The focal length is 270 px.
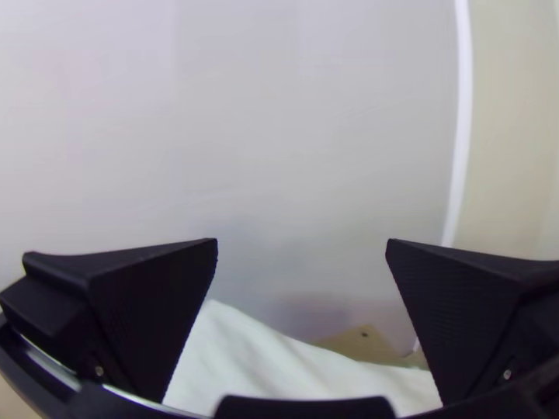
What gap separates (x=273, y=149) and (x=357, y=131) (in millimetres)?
123

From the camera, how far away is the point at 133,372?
0.177 feet

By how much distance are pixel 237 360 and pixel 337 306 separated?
279mm

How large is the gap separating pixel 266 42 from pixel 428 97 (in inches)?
11.04

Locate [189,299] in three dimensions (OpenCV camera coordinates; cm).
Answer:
(-3.1, 3.0, 8.3)

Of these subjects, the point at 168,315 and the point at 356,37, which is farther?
the point at 356,37

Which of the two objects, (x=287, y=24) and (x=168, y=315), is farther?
(x=287, y=24)

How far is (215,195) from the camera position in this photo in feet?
1.08

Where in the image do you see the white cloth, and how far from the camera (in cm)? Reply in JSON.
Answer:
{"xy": [259, 365], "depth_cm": 22.5}

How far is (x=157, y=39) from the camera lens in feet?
0.77

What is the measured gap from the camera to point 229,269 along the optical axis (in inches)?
14.68

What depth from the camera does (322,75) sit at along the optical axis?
12.01 inches

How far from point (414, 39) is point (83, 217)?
552 mm

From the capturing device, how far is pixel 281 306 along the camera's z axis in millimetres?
423

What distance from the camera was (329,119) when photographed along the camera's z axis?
33.2cm

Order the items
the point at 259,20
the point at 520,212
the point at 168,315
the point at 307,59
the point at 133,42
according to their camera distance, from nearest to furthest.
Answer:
the point at 168,315, the point at 133,42, the point at 259,20, the point at 307,59, the point at 520,212

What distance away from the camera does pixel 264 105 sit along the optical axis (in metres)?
0.30

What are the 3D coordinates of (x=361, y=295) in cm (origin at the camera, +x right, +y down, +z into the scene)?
(15.2, 16.8, 47.7)
